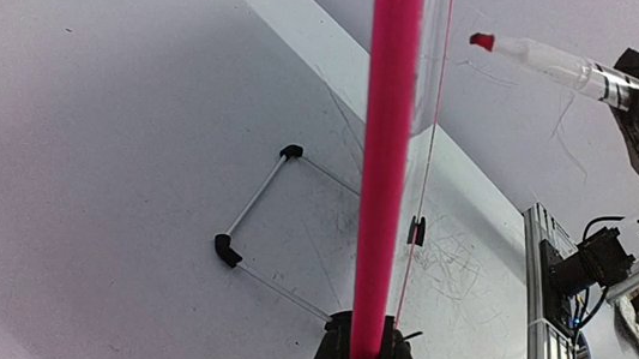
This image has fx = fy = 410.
[request] If the marker at (x=544, y=65) and the pink bar at (x=395, y=95) were slid sideways until both sat on one line of sight from the camera, which would be hidden behind the other, the marker at (x=544, y=65) or the pink bar at (x=395, y=95)?
1. the marker
2. the pink bar
[reply] 1.
[request] Suppose the marker at (x=544, y=65) gets packed so it sits right over the pink bar at (x=395, y=95). In the photo, does the marker at (x=544, y=65) move left or right?
1. right
2. left
[reply] 2.
[request] If this camera image were flipped horizontally twice, which side of the marker at (x=544, y=65) would the pink bar at (x=395, y=95) be on: right or left?
1. left
2. right
[reply] 1.
